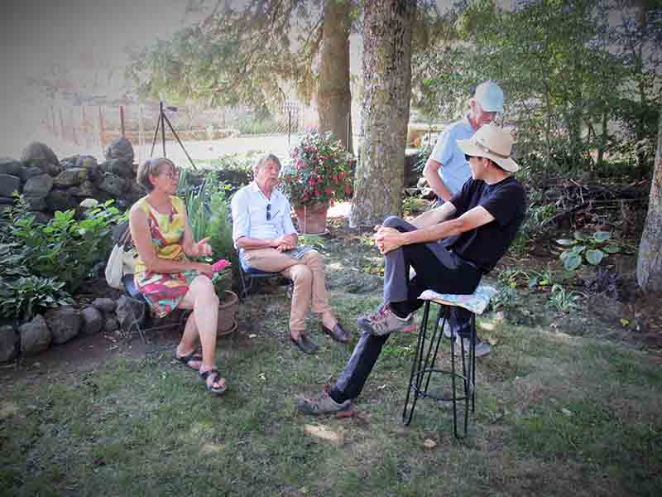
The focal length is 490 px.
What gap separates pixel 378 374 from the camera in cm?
329

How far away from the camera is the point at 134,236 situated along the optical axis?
120 inches

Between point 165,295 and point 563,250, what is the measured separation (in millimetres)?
4708

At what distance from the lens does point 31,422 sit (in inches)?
104

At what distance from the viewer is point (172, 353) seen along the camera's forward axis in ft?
11.4

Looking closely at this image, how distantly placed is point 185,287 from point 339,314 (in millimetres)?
1436

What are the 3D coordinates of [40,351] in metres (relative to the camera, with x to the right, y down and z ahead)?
(-1.96, 0.70, 3.35)

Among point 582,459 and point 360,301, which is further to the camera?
point 360,301

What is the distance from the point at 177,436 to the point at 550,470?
1.89 metres

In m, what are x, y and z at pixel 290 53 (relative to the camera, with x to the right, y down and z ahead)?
(-0.81, -3.86, 9.80)

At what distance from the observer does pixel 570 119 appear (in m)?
6.29

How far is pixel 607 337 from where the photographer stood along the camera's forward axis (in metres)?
3.91

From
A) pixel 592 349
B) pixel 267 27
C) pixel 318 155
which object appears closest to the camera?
pixel 592 349

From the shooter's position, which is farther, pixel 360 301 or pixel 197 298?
pixel 360 301

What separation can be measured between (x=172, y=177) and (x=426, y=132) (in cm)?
890

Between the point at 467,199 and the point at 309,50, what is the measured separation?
815 cm

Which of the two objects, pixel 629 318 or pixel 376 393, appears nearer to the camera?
pixel 376 393

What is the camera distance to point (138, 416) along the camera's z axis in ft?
9.06

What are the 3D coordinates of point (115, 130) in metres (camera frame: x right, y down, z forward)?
(-4.77, -2.61, 10.95)

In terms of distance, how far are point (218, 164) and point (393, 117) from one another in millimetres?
3467

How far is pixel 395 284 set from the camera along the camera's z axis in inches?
98.3

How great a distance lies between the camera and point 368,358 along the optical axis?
104 inches

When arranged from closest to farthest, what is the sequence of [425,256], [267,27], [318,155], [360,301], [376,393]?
[425,256]
[376,393]
[360,301]
[318,155]
[267,27]
